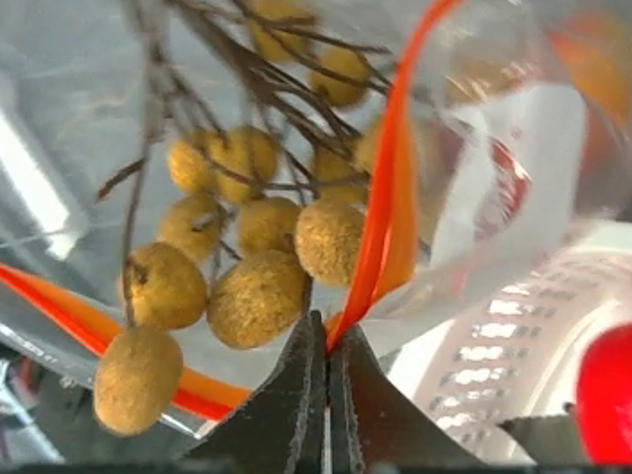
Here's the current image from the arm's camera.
I'm checking: pixel <164, 390> further than 0.12 m from the camera?
A) No
B) Yes
Answer: B)
I'm checking: pixel <221, 140> further than 0.1 m from the camera?
A) Yes
B) No
Answer: A)
I'm checking: pixel <69, 144> further than 0.26 m from the camera?
A) No
B) Yes
Answer: B)
I'm checking: pixel <137, 316> further than 0.1 m from the camera?
A) Yes
B) No
Answer: A)
I'm checking: pixel <358, 327> further than 0.3 m from the camera?
A) No
B) Yes
Answer: A)
I'm checking: pixel <455, 347> further than 0.16 m from the camera?
A) Yes
B) No
Answer: A)
Camera distance of pixel <394, 257>?
A) 0.088 m
B) 0.207 m
C) 0.135 m
D) 0.316 m
Answer: C)
